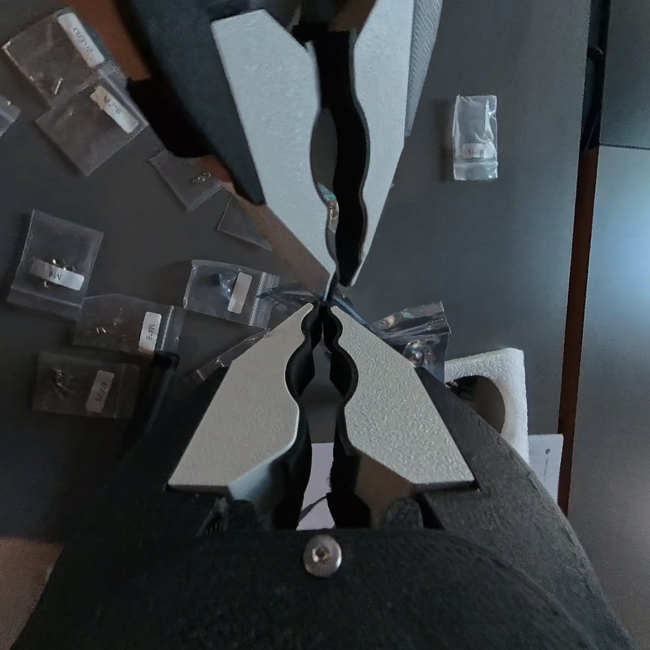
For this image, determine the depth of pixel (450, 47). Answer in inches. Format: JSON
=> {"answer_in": 10}
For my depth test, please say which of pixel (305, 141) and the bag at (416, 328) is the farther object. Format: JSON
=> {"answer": "bag at (416, 328)"}
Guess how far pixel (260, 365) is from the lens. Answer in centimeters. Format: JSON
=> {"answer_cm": 10}
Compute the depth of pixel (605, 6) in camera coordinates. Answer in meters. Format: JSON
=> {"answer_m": 0.29}
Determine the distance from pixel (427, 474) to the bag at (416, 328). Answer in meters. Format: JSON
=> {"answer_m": 0.07}
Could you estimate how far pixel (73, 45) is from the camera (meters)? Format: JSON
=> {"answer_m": 0.20}
